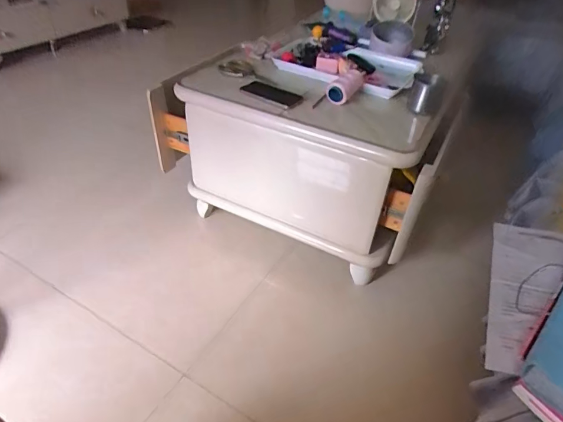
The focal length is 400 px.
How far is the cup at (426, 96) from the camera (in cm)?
96.6
